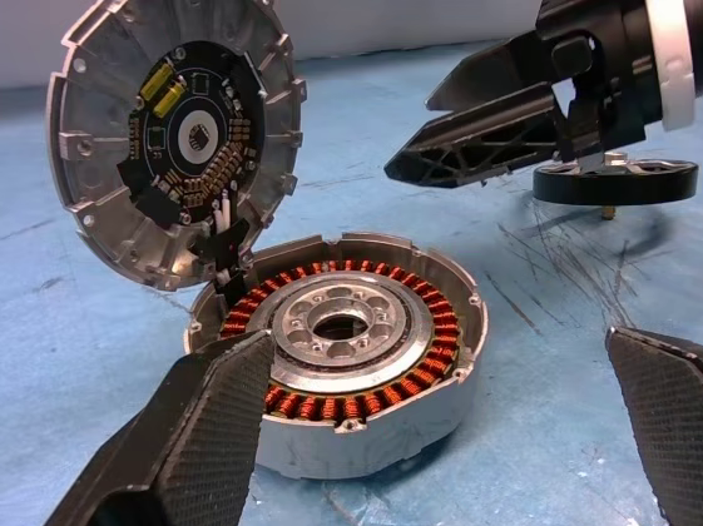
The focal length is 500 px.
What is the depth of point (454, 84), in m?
0.230
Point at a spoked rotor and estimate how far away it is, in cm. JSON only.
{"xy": [613, 183], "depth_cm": 24.3}
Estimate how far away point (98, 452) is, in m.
0.063
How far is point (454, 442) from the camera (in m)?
0.152
